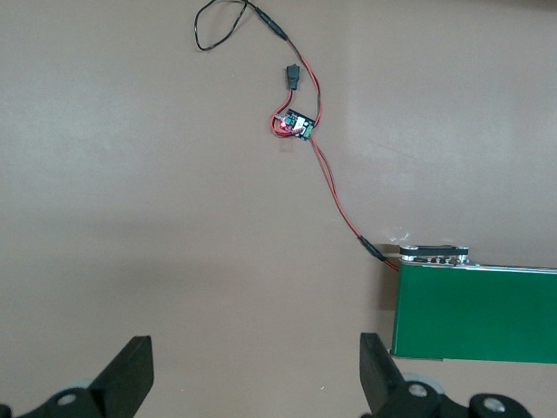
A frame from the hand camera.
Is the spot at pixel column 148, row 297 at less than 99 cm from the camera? yes
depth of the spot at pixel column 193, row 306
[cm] approx. 61 cm
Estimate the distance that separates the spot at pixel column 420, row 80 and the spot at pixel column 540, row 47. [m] approx. 0.21 m
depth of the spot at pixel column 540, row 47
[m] approx. 0.58 m
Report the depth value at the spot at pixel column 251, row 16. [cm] approx. 56 cm
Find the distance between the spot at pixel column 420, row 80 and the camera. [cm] approx. 58 cm
